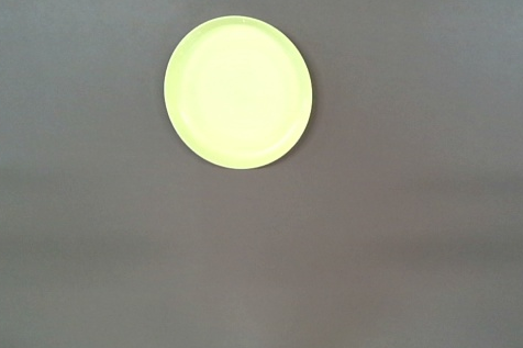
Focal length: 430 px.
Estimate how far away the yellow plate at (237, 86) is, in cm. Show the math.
Physical size ~ 18.5 cm
Opposite edges: (237, 17), (237, 168)
Apparent size = 168 - 17 = 151 px
Distance = focal length * physical size / apparent size = 430 * 18.5 / 151 = 52.7 cm
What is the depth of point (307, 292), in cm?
64.1
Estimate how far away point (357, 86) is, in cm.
53.9
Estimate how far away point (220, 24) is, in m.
0.510
